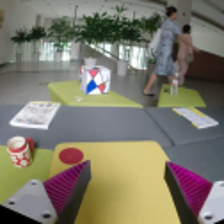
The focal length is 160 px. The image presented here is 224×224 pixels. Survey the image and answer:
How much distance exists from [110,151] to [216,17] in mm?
7683

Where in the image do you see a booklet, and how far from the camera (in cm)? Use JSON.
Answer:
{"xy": [196, 118], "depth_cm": 101.0}

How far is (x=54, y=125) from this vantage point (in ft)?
2.627

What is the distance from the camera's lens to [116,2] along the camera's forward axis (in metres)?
5.892

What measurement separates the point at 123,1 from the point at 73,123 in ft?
22.137

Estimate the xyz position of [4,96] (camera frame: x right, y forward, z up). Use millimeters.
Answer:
(-1860, 2171, 227)

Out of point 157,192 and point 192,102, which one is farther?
point 192,102

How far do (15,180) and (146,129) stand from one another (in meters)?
0.709

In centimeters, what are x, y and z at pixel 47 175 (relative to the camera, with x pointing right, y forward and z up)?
(-23.4, 48.4, -22.3)

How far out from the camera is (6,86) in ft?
8.788

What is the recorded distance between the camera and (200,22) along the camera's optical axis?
19.806ft

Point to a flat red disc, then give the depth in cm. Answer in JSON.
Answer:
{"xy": [70, 157], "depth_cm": 52.3}

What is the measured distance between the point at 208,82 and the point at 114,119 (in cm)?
582.3

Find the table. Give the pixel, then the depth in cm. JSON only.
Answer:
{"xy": [125, 173], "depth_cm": 48.8}

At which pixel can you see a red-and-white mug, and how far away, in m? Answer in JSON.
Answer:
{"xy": [20, 151], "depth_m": 0.459}

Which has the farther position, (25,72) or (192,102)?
(25,72)

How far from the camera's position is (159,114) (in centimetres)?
105.4

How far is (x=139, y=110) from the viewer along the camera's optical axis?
1.081 meters

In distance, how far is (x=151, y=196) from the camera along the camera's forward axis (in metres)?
0.400

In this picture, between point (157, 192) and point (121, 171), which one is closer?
point (157, 192)

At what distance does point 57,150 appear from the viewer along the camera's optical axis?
0.566m
